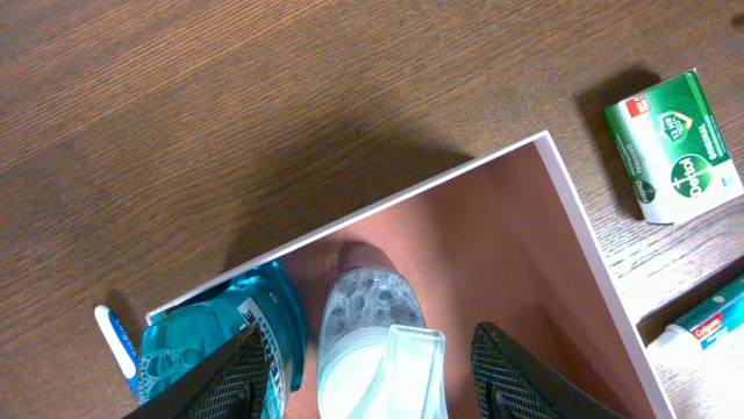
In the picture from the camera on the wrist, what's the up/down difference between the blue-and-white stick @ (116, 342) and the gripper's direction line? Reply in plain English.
About 106 mm down.
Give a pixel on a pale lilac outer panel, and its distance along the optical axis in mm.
There isn't a pale lilac outer panel in this view.
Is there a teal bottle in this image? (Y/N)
Y
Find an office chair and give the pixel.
The camera can't see the office chair from here.
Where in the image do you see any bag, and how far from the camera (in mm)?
I can't find the bag in this picture.
